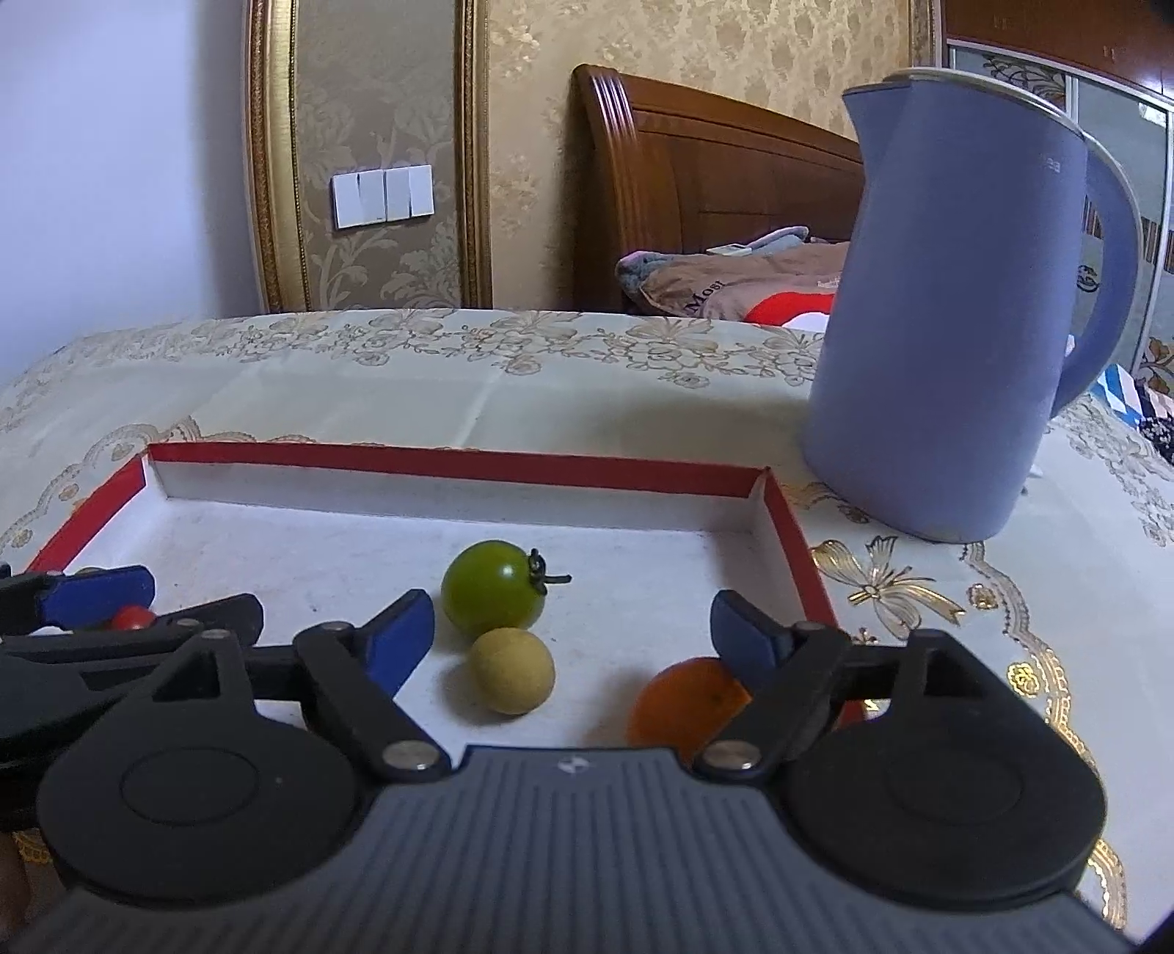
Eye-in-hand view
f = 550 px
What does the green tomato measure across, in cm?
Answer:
3.4 centimetres
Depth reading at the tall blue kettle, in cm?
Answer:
21.3 centimetres
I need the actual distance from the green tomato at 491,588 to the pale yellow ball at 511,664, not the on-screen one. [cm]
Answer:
2.8 centimetres
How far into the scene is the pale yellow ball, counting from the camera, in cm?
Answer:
15.6 centimetres
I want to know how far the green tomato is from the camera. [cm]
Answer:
17.4 centimetres
